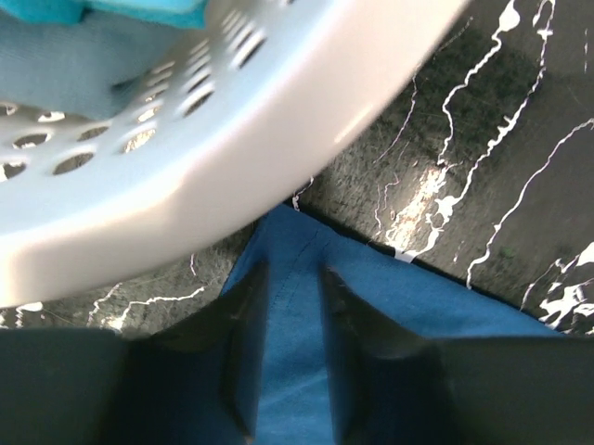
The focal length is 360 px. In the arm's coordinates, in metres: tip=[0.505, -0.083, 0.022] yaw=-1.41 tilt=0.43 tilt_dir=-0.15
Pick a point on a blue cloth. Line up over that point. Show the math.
Blue cloth: pixel (428, 303)
Where the gripper would land: (291, 264)
Gap right in the image ≈ 0.067 m
Gap up in the image ≈ -0.026 m
Image right, in the arm's axes = (cos(yaw), sin(yaw)) = (cos(-1.41), sin(-1.41)) = (0.160, -0.987)
Image up, in the arm's axes = (-sin(yaw), cos(yaw)) = (0.987, 0.160)
Move = gap right · image right + gap up · image up = 0.067 · (0.160, -0.987) + (-0.026) · (0.987, 0.160) = (-0.015, -0.070) m
Goal = tip + move = (0.505, -0.083) + (-0.015, -0.070) = (0.490, -0.153) m
Length of the move = √((-0.015)² + (-0.070)²) = 0.072 m
Lined up already (within 0.02 m)? 0.072 ≥ 0.02, so no
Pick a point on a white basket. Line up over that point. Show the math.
White basket: pixel (261, 96)
Where the gripper would land: (291, 264)
Gap right in the image ≈ -0.014 m
Gap up in the image ≈ 0.079 m
Image right, in the arm's axes = (cos(yaw), sin(yaw)) = (cos(-1.41), sin(-1.41)) = (0.160, -0.987)
Image up, in the arm's axes = (-sin(yaw), cos(yaw)) = (0.987, 0.160)
Move = gap right · image right + gap up · image up = -0.014 · (0.160, -0.987) + 0.079 · (0.987, 0.160) = (0.076, 0.026) m
Goal = tip + move = (0.505, -0.083) + (0.076, 0.026) = (0.581, -0.057) m
Length of the move = √(0.076² + 0.026²) = 0.080 m
Lined up already (within 0.02 m)? 0.080 ≥ 0.02, so no
